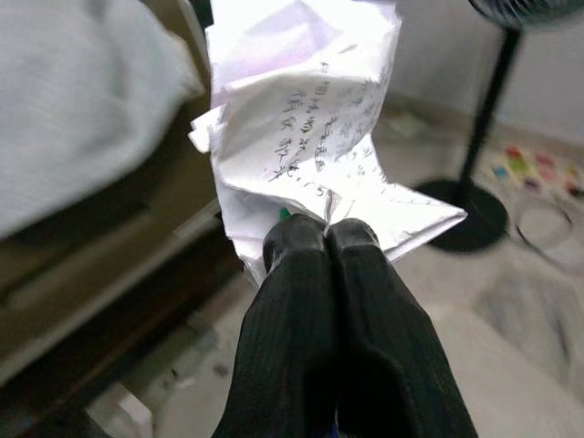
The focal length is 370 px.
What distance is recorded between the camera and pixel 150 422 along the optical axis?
0.617 metres

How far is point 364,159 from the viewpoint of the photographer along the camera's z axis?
0.135 meters

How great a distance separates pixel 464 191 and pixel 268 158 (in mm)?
947

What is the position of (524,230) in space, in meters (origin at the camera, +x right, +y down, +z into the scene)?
(0.608, 0.033, 0.955)

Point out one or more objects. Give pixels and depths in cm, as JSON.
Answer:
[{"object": "crumpled white paper", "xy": [301, 118], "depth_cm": 10.9}]

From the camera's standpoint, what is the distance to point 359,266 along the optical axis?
0.070m

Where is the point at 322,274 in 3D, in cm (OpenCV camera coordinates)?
(0.6, 1.1, 6.9)

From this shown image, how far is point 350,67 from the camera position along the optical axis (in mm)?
104

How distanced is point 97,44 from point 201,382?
727 mm

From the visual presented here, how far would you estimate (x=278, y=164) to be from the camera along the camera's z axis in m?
0.114

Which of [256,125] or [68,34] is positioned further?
[68,34]

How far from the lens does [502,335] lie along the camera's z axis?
80.3cm

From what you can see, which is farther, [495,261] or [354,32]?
[495,261]

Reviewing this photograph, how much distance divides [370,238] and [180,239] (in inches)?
13.19

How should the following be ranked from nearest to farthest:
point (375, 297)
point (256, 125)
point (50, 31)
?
point (375, 297) < point (256, 125) < point (50, 31)

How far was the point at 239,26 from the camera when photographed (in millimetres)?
92

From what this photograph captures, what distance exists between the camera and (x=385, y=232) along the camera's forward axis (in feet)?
0.385

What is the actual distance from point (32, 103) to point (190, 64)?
11.1 centimetres
